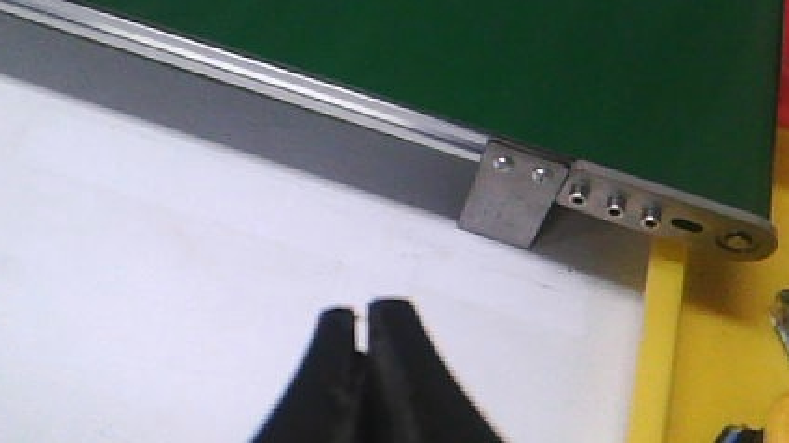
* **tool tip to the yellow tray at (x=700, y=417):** 0.30 metres
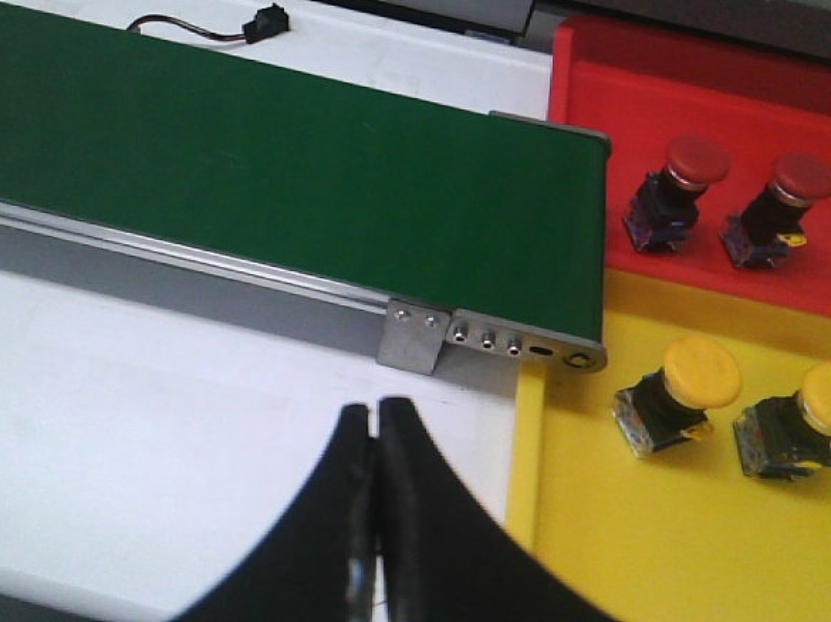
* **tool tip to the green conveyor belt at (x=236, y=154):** 0.31 metres
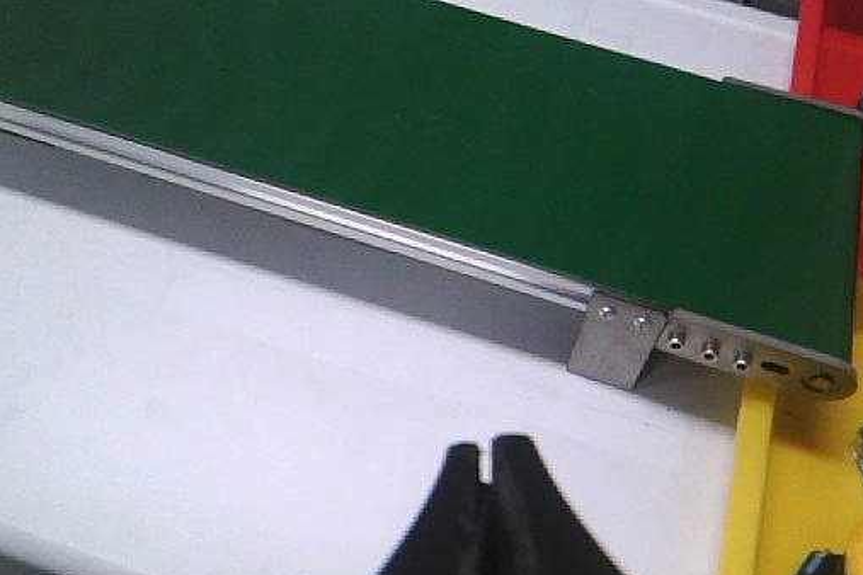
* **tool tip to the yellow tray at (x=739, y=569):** 0.26 metres
